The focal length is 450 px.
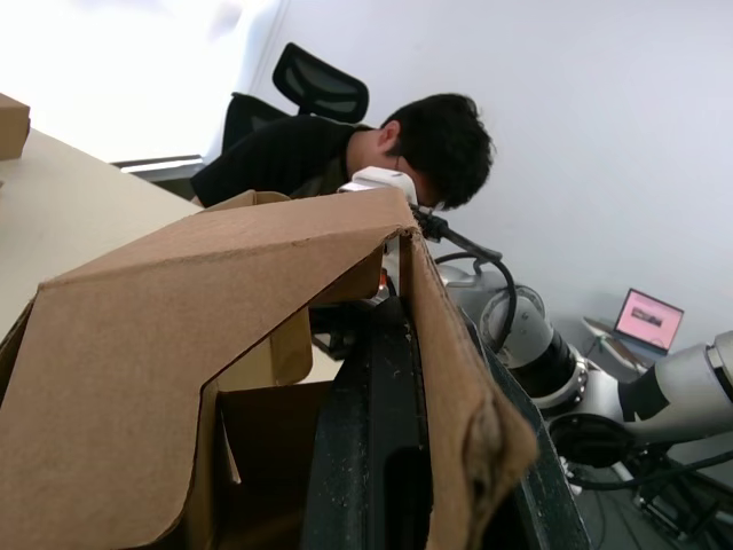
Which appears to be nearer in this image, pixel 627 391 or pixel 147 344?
pixel 147 344

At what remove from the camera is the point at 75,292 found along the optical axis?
0.258 ft

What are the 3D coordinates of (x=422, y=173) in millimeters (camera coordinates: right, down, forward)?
(113, -206, 937)

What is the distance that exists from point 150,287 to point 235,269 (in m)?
0.016

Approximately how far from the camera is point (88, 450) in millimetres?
66

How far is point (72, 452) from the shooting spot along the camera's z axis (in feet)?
0.218

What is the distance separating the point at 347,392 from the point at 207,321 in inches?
0.95

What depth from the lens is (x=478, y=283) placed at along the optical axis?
0.328 meters

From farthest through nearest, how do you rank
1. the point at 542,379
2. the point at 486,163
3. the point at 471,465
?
the point at 486,163 → the point at 542,379 → the point at 471,465

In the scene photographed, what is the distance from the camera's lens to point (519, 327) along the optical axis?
0.328 meters

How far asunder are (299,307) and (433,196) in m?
0.905

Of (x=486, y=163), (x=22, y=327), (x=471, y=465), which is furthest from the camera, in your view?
(x=486, y=163)

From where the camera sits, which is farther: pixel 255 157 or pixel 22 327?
pixel 255 157

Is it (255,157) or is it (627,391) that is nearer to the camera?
(627,391)

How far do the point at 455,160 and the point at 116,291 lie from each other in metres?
0.910

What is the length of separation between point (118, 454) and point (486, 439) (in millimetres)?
52

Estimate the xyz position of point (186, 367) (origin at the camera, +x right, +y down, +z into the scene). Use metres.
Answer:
(-0.027, 0.014, 0.067)

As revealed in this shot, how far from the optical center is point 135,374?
2.70 inches

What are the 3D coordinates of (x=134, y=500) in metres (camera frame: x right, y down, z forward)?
(-0.033, 0.032, 0.062)

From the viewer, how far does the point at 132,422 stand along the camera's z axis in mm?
66

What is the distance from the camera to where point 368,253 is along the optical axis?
6.8cm

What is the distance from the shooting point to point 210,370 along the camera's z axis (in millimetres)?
66

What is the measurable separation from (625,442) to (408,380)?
371 millimetres
